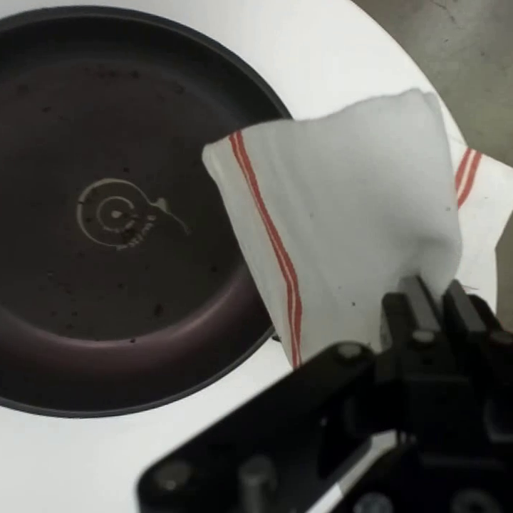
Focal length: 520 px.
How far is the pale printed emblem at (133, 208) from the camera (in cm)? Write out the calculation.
True size: about 7.0 cm
Edge pixels: (78, 224), (164, 200)
Apparent size = sqrt((164 - 78)^2 + (224 - 200)^2) = 89 px
Distance = focal length * true size / apparent size = 520 * 7.0 / 89 = 40.9 cm
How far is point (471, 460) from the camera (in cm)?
8.1
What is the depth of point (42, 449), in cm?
48.2
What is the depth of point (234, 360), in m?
0.460
